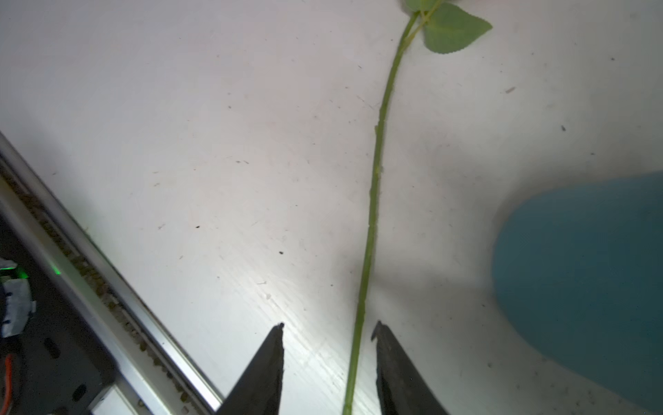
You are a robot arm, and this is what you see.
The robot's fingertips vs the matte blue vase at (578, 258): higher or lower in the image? lower
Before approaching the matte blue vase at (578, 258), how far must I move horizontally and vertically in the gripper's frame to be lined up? 105 millimeters right and 25 millimeters up
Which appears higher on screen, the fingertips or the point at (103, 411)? the fingertips
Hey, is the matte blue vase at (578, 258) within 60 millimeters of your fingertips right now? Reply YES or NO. NO
